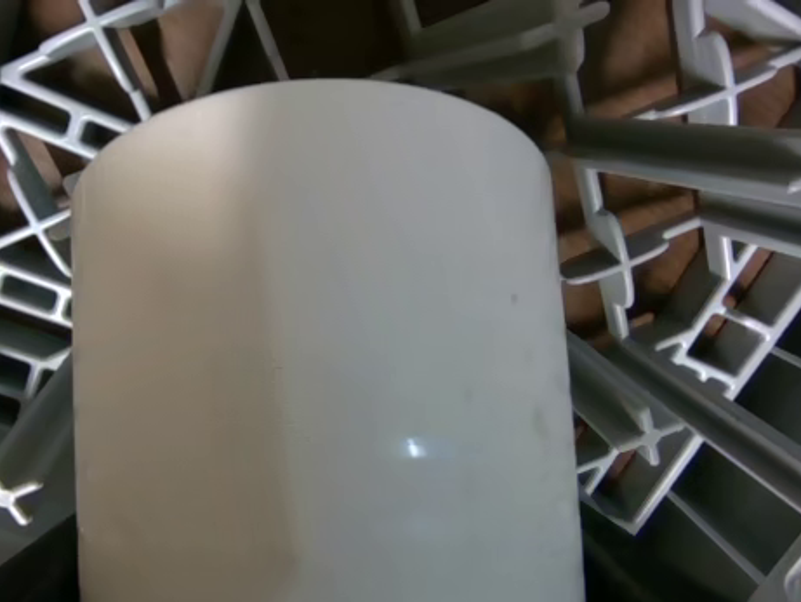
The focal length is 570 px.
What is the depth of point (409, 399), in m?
0.06
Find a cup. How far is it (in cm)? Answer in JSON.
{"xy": [317, 350], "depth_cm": 6.0}
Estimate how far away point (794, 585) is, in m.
0.17
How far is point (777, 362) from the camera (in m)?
0.20
